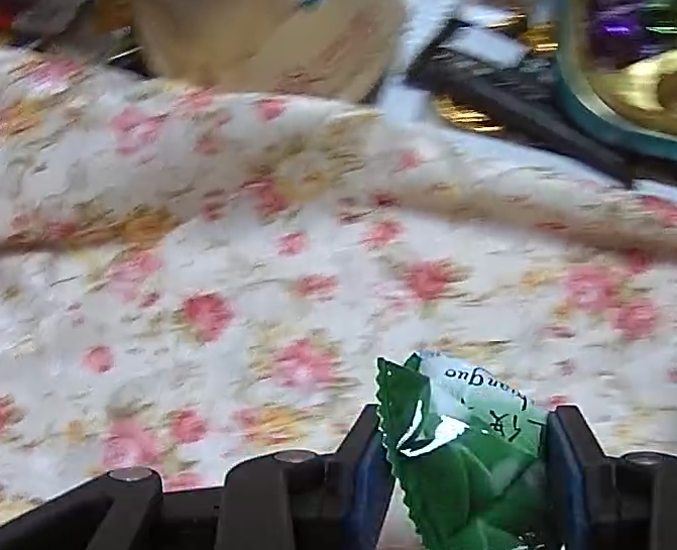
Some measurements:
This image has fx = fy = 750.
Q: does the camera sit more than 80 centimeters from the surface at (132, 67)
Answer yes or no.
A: No.
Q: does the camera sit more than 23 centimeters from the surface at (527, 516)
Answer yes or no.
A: No.
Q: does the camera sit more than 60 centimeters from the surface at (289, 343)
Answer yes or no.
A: No.
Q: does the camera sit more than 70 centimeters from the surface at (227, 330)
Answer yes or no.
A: No.
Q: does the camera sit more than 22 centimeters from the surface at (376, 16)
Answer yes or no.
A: Yes.
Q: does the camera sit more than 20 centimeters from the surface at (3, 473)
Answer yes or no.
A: Yes.
